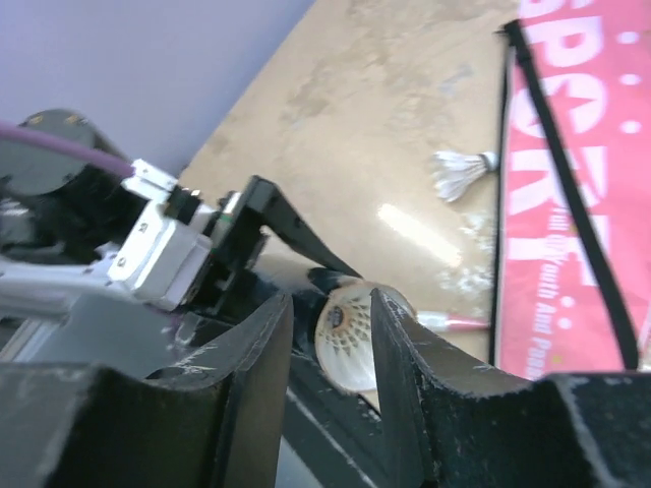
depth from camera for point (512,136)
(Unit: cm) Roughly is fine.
about 51 cm
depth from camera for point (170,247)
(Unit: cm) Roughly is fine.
about 19 cm
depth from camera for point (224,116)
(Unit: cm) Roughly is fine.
about 79 cm
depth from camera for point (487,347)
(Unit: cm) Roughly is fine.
about 47 cm
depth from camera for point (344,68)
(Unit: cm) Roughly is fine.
about 68 cm
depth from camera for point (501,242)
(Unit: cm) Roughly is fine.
about 48 cm
